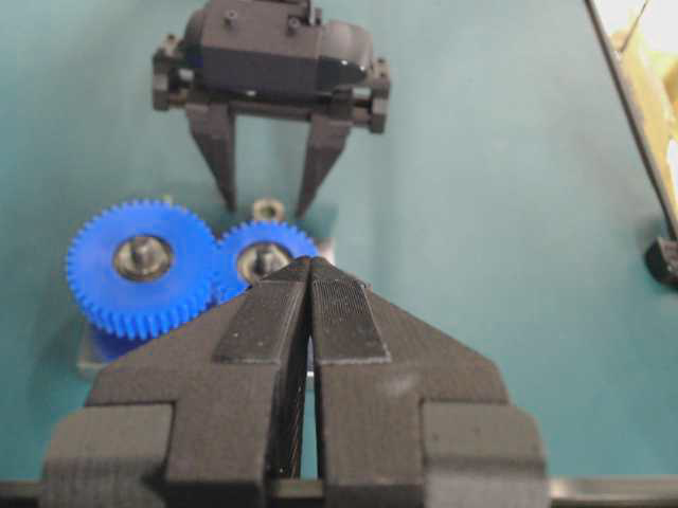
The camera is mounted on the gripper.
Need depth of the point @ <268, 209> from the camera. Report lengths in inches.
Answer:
~19.2 inches
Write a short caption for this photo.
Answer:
A robot gripper reaches toward a pair of meshed gears while another gripper hovers opposite.
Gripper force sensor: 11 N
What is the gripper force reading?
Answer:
The gripper force reading is 11 N.
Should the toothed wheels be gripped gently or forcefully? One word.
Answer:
Gently
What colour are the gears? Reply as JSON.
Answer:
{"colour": "blue"}
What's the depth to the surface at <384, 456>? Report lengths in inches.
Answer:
~3.1 inches
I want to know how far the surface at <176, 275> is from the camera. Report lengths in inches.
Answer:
~14.8 inches
